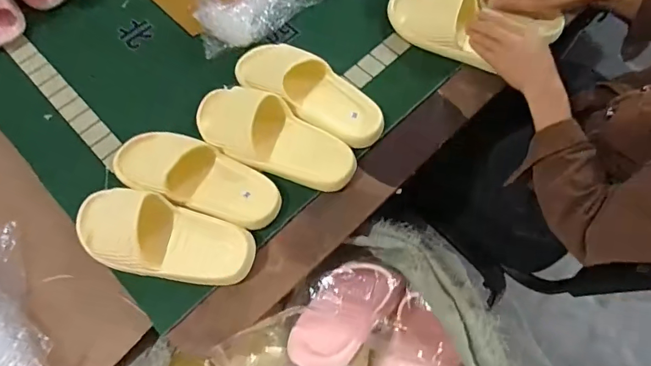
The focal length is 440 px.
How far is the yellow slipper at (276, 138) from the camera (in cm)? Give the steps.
Edge pixels: (202, 100), (353, 175)
Physical span across the line of sight ≈ 23.9 cm
Span in pixels = √((353 − 202)² + (175 − 100)²) = 169 px
Distance from the camera = focal length × physical span / span in pixels = 440 × 23.9 / 169 = 62.2 cm
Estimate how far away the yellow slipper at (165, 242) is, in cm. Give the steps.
Edge pixels: (75, 219), (255, 258)
Physical span across the line of sight ≈ 23.6 cm
Span in pixels = √((255 − 75)² + (258 − 219)²) = 184 px
Distance from the camera = focal length × physical span / span in pixels = 440 × 23.6 / 184 = 56.4 cm
